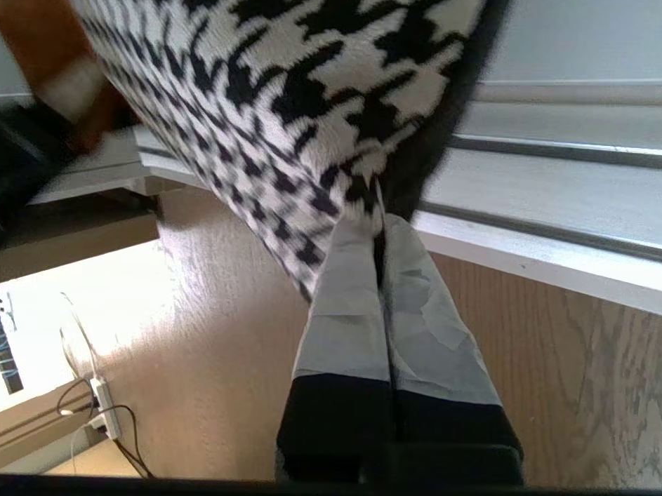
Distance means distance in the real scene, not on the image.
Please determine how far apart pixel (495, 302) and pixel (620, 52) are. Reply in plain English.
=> The straight-line distance between pixel (495, 302) and pixel (620, 52) is 202 millimeters.
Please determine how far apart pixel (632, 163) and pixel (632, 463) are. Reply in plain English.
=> The straight-line distance between pixel (632, 163) and pixel (632, 463) is 228 millimeters.
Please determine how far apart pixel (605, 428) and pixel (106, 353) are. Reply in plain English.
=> The straight-line distance between pixel (605, 428) and pixel (106, 353) is 1317 millimeters.
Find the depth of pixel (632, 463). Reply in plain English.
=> The camera sees pixel (632, 463) at a depth of 307 millimeters.
